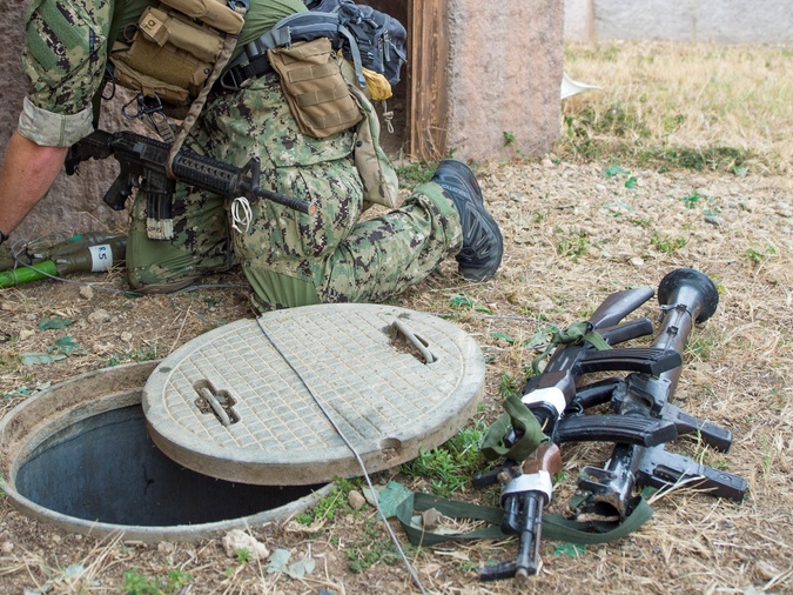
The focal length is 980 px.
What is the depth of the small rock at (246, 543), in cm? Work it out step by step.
Edge pixels: (221, 541), (268, 550)
Physical span ≈ 9.8 cm
Span in pixels = sqrt((268 - 221)^2 + (550 - 541)^2) = 48 px
Distance = focal length * physical span / span in pixels = 980 * 9.8 / 48 = 200.1 cm
